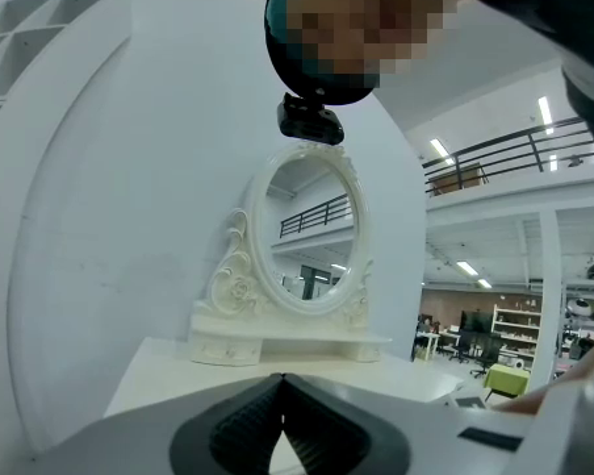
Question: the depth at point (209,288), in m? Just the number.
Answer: 0.492

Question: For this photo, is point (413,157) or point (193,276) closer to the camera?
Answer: point (193,276)

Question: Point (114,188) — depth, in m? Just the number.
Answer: 0.436

